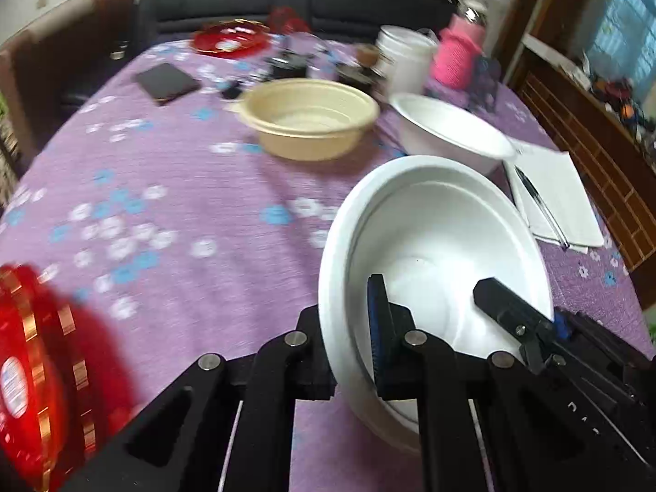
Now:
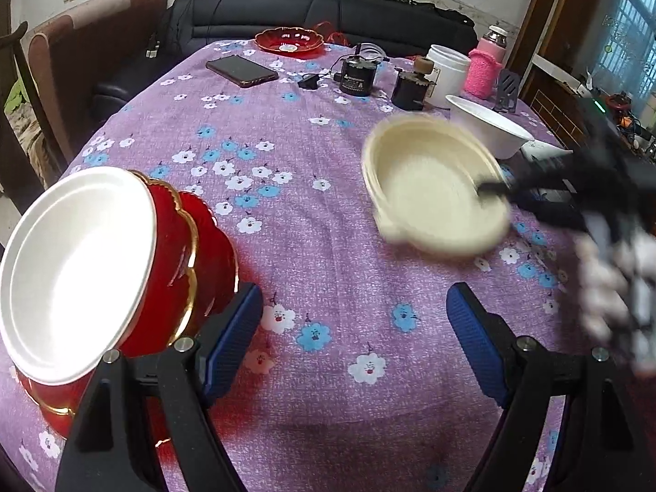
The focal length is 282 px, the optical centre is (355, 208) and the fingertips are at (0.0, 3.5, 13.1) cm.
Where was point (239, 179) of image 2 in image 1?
[122, 242]
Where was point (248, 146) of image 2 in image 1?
[139, 194]
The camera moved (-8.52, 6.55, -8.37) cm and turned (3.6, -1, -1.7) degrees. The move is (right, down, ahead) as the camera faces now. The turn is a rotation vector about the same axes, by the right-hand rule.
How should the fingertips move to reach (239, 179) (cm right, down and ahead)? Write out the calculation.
In image 1: (122, 242)
Lens distortion: too large to triangulate
Depth ≈ 26.7 cm
Right of the camera ≈ -11.7 cm
Down from the camera ≈ -2.9 cm
Offset = (right, down, depth) − fingertips = (-11.7, -2.9, 26.7) − (0.0, 3.5, 13.1) = (-11.7, -6.4, 13.6) cm
Is that point where the fingertips would close? no
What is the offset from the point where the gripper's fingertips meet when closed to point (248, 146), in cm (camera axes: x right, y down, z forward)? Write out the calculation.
In image 1: (139, 194)
Lens distortion: too large to triangulate
Depth ≈ 30.4 cm
Right of the camera ≈ -12.3 cm
Down from the camera ≈ -7.1 cm
Offset = (right, down, depth) − fingertips = (-12.3, -7.1, 30.4) − (0.0, 3.5, 13.1) = (-12.3, -10.6, 17.3) cm
Is that point where the fingertips would close? no
